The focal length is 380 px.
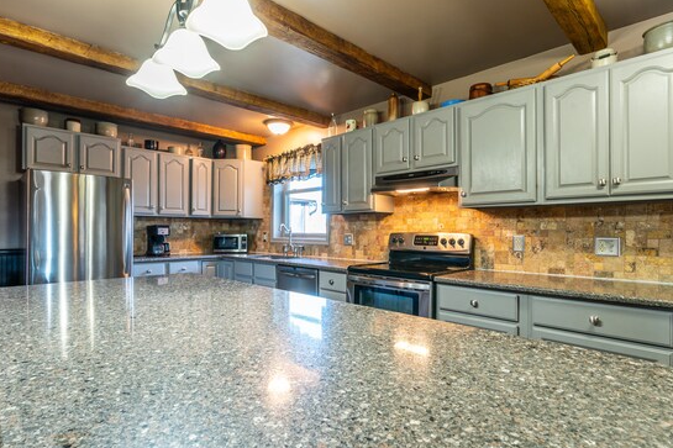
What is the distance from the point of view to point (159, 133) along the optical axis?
464cm

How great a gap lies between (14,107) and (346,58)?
331 cm

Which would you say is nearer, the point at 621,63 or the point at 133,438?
the point at 133,438

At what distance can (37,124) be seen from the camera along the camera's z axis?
350 centimetres

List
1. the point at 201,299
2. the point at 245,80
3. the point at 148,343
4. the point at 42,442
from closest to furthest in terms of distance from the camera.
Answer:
the point at 42,442
the point at 148,343
the point at 201,299
the point at 245,80

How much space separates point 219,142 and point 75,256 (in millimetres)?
2265

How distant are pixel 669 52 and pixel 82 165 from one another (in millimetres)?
4526

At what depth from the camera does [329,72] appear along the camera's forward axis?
299cm

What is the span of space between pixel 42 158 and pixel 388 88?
322cm

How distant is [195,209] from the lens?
15.1 feet

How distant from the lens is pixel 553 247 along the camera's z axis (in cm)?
255

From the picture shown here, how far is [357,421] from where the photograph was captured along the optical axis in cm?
55

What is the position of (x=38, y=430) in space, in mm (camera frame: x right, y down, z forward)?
(-411, 284, 518)

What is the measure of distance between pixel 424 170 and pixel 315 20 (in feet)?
4.31

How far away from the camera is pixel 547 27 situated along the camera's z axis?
2.33m

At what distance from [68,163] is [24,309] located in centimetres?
289

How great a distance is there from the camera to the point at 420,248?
10.2ft

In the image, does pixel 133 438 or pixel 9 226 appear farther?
pixel 9 226

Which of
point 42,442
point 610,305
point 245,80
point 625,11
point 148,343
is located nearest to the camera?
point 42,442

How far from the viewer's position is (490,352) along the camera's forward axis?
88cm

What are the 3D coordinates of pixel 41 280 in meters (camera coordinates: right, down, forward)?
(-2.47, 0.47, 3.12)

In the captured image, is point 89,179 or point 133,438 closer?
point 133,438

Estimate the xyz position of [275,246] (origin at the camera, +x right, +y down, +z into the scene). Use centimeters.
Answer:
(-78, 28, 485)
